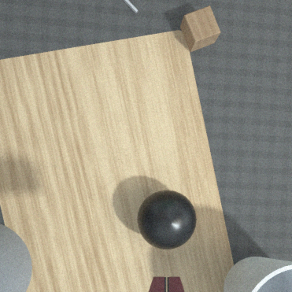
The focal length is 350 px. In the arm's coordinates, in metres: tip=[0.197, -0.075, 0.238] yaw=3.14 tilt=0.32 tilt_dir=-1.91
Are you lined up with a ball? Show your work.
Ball: at (167, 220)
Where the gripper would land: (149, 244)
Offset right in the image ~ 0.011 m
Offset up in the image ~ 0.029 m
Image right, in the arm's axes = (cos(yaw), sin(yaw)) = (cos(3.14), sin(3.14)) = (-1.000, 0.002)
Image up, in the arm's axes = (-sin(yaw), cos(yaw)) = (-0.002, -1.000)
Move = offset right * image right + offset up * image up = 0.011 * (-1.000, 0.002) + 0.029 * (-0.002, -1.000) = (-0.011, -0.029) m
Target = tip + move = (0.197, -0.075) + (-0.011, -0.029) = (0.186, -0.104) m
Distance to move = sqrt((-0.011)**2 + (-0.029)**2) = 0.031 m
Lined up (within 0.02 m)? 0.031 >= 0.02, so no
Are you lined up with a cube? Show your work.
Cube: at (200, 28)
Where the gripper would land: (149, 244)
Offset right in the image ~ 0.044 m
Offset up in the image ~ 0.199 m
Image right, in the arm's axes = (cos(yaw), sin(yaw)) = (cos(3.14), sin(3.14)) = (-1.000, 0.002)
Image up, in the arm's axes = (-sin(yaw), cos(yaw)) = (-0.002, -1.000)
Move = offset right * image right + offset up * image up = 0.044 * (-1.000, 0.002) + 0.199 * (-0.002, -1.000) = (-0.044, -0.199) m
Target = tip + move = (0.197, -0.075) + (-0.044, -0.199) = (0.153, -0.274) m
Distance to move = sqrt((-0.044)**2 + (-0.199)**2) = 0.204 m
Lined up (within 0.02 m)? 0.204 >= 0.02, so no
